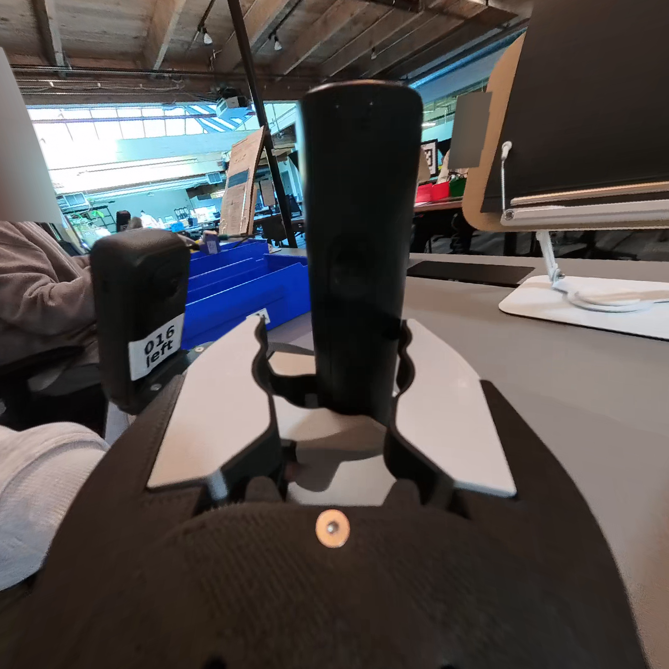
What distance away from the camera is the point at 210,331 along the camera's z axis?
1.482 feet

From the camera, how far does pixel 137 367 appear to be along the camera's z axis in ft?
0.52

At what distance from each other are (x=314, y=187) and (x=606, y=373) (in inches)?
13.38

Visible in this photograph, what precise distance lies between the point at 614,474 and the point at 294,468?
222mm

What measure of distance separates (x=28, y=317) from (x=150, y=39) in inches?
221.84

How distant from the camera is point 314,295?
124 millimetres

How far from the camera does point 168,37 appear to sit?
3764mm

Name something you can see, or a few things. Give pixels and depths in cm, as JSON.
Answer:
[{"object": "stick", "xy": [358, 217], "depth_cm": 10.2}]

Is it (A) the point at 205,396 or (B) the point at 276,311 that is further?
(B) the point at 276,311

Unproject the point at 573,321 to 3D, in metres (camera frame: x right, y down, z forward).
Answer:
(0.303, -0.016, 0.356)

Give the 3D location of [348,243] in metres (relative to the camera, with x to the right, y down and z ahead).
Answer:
(0.005, -0.035, 0.107)

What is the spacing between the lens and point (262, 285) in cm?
48.2

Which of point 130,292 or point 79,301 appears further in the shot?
point 79,301

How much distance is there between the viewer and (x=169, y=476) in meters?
0.06

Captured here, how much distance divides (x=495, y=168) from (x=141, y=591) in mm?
476

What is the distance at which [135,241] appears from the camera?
0.430 feet

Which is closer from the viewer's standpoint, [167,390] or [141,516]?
[141,516]

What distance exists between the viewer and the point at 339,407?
0.15 metres
